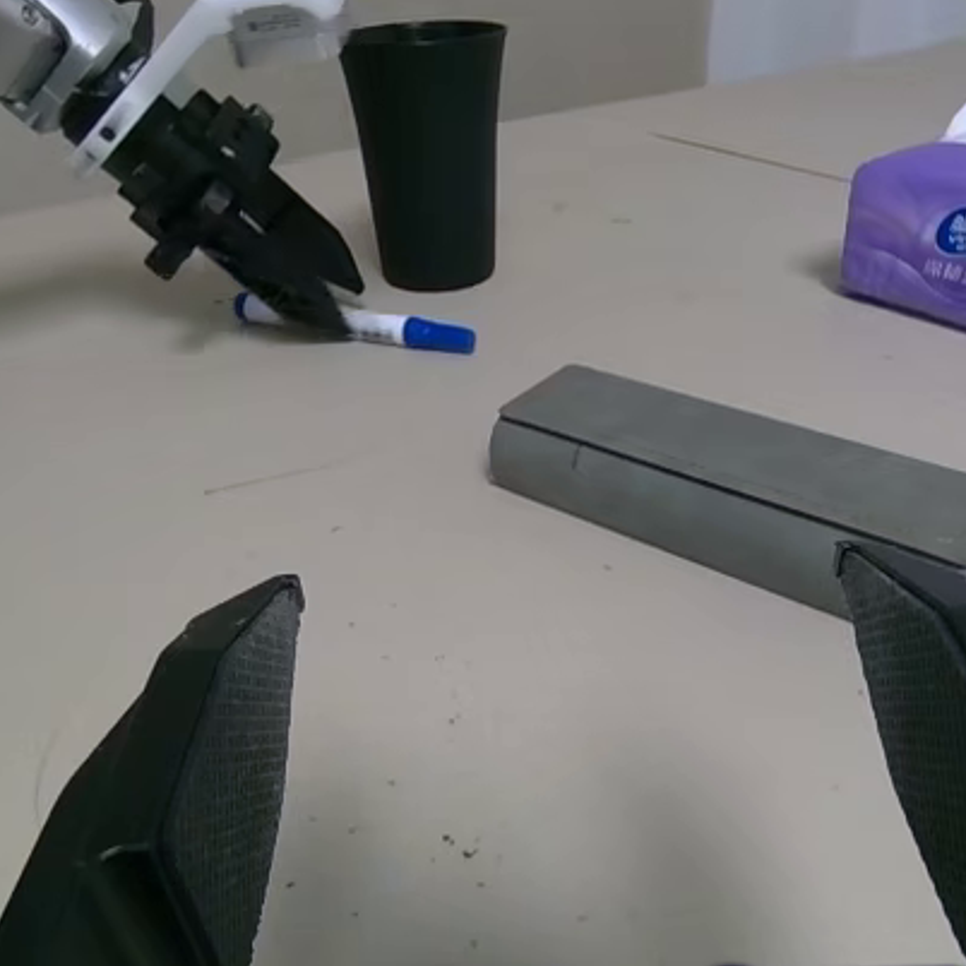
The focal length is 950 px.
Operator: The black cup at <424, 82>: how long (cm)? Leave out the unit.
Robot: 13.3
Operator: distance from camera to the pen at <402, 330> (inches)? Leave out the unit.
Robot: 17.1
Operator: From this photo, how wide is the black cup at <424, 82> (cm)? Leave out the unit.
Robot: 6.7
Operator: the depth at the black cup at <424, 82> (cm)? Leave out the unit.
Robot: 44.1
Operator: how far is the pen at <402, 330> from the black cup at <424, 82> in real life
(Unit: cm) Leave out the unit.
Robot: 11.8
